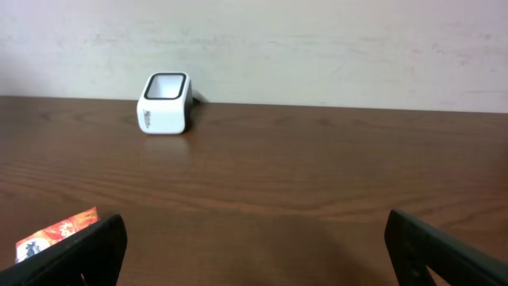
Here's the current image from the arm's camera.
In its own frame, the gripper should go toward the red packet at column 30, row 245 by 21.8 cm to the left and 12.6 cm down.
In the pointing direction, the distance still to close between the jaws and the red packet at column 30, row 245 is 11.2 cm.
